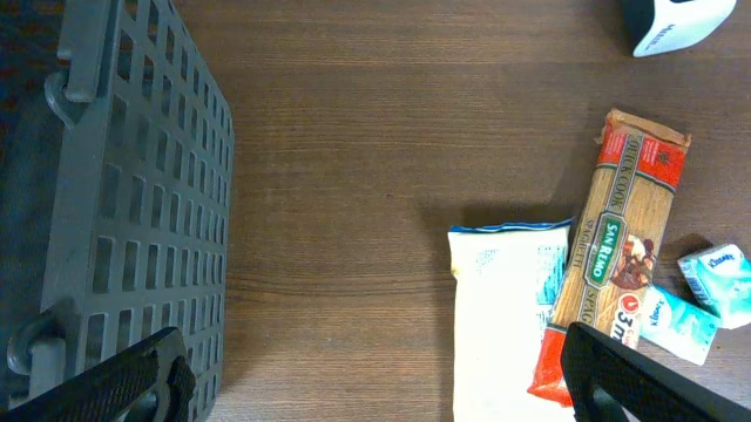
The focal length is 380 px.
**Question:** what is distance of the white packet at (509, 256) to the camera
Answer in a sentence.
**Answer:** It's about 38.4 centimeters away.

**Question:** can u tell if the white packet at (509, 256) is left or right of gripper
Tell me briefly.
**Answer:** Right, no doubt.

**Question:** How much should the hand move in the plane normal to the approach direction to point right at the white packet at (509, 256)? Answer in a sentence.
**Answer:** It's 13.3 centimeters to the right and 13.7 centimeters down in the gripper's frame.

